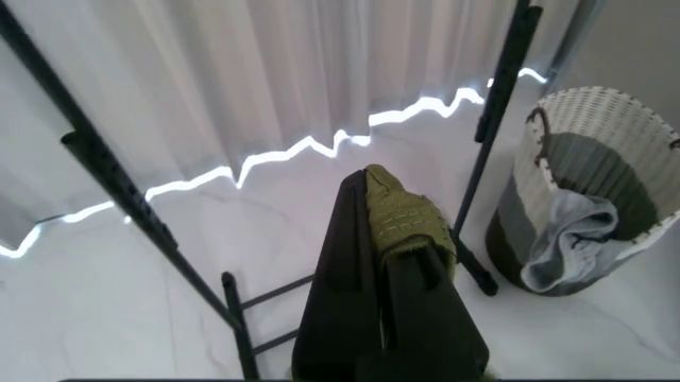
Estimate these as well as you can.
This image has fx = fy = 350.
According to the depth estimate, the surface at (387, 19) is 122 cm from the camera.
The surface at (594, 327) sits 94 cm from the camera.
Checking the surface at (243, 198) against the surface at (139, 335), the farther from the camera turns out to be the surface at (243, 198).
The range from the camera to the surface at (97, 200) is 125 cm.
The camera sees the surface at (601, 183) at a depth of 99 cm.
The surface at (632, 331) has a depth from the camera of 93 cm.
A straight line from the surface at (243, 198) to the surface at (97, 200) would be 53 cm long.
